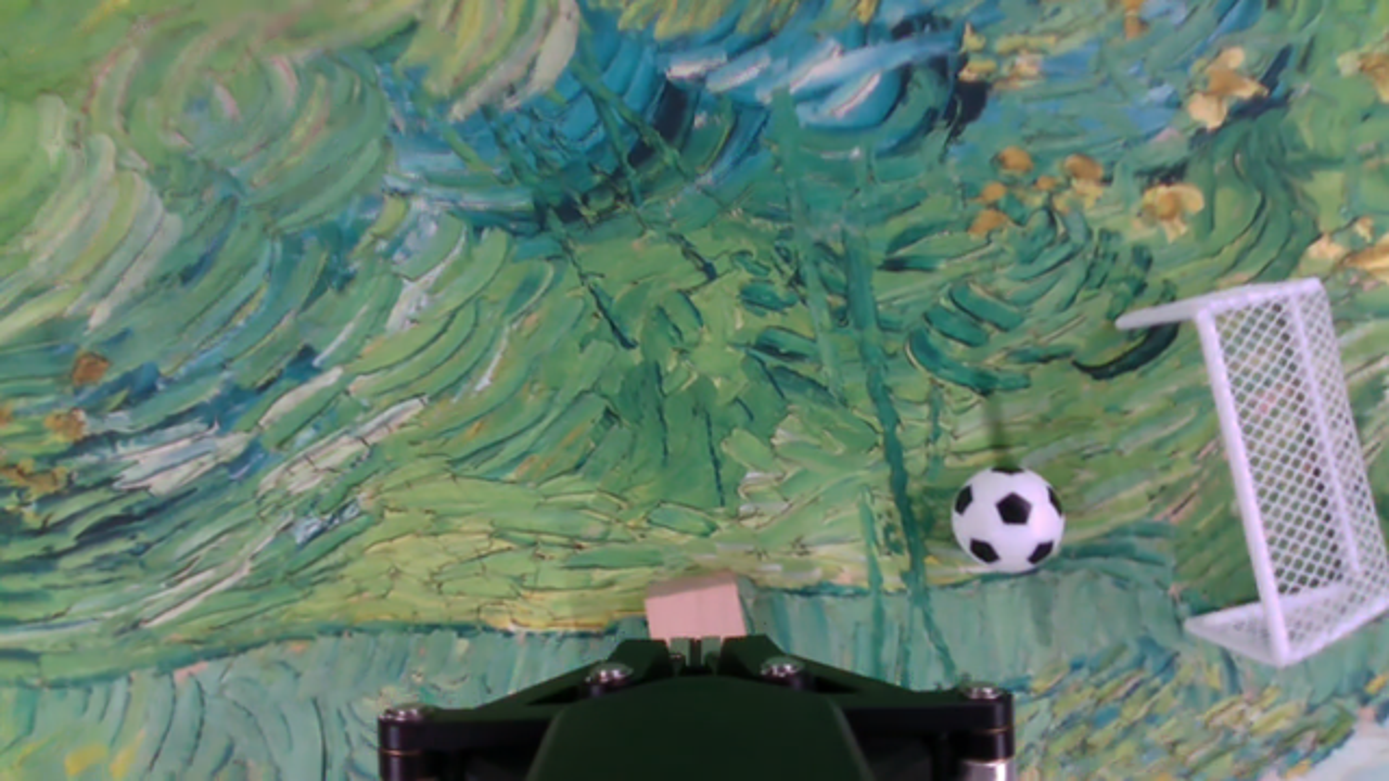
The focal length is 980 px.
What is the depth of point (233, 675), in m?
0.342
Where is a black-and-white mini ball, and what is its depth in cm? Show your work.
Pixel: (1005, 513)
Edges: (953, 520), (1064, 520)
Span in pixels = 1064 - 953 = 111 px
True span ≈ 3.5 cm
Distance = focal length · true span / span in pixels = 980 · 3.5 / 111 = 30.9 cm
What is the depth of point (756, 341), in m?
0.350
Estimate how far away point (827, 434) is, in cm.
34.9
